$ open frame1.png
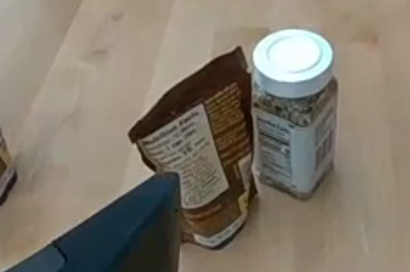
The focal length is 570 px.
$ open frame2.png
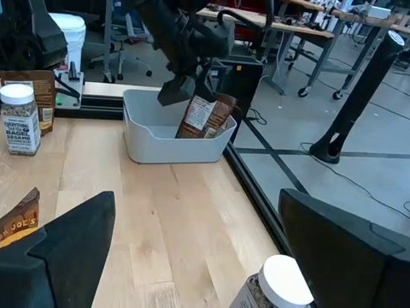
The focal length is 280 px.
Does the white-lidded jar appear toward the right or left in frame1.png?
right

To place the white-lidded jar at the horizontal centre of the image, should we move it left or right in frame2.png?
right

